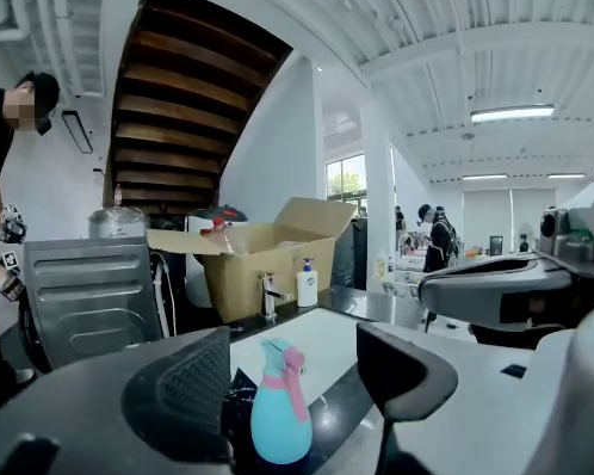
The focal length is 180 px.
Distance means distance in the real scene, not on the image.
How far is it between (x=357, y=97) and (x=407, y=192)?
316.1cm

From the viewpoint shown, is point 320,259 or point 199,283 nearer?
point 320,259

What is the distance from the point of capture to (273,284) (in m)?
0.669

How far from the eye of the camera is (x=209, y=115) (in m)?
1.436

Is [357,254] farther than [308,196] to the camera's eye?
Yes

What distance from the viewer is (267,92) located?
150.1 cm

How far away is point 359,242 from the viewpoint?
188.0cm

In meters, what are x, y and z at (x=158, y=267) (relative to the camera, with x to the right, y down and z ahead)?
(-0.555, 0.121, 0.608)

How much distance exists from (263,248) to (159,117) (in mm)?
1489

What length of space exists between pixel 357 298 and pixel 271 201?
3.508ft

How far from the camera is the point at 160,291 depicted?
0.586 m

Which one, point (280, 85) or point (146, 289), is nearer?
point (146, 289)

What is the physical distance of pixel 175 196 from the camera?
1.936 meters

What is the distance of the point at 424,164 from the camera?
393.2 cm

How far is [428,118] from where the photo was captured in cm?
215.5

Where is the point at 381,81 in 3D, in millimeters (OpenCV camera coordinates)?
(966, -1790, 1579)

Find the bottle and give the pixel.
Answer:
(279, 413)

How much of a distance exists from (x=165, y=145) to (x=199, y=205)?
93.4 centimetres
